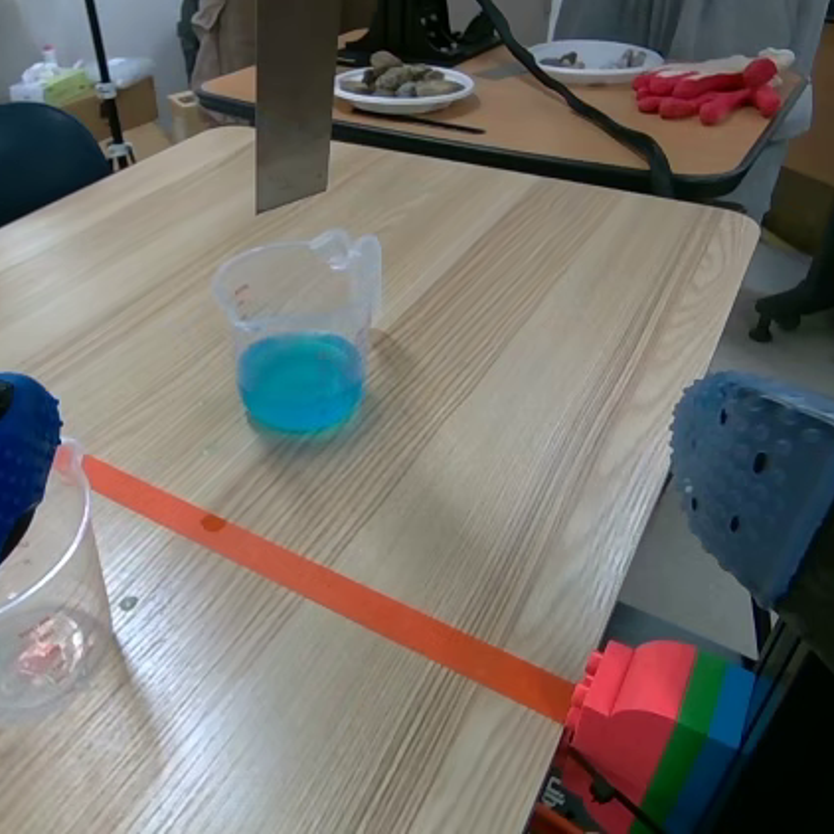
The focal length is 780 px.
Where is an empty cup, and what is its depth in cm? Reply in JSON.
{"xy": [42, 617], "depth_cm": 28.3}
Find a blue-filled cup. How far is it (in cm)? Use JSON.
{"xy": [303, 333], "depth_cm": 41.7}
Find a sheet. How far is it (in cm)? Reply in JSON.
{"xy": [303, 42], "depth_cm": 33.0}
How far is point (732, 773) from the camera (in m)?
0.258
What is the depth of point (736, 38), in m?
1.359
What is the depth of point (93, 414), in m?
0.483
